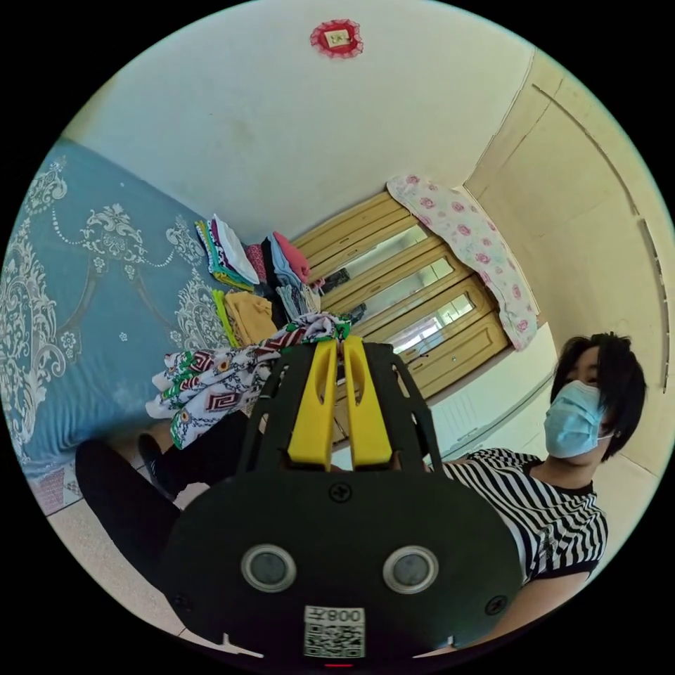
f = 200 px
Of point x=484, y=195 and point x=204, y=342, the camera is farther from point x=484, y=195.
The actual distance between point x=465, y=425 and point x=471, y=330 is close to 1.25 m.
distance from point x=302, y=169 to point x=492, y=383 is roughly 3.09 m
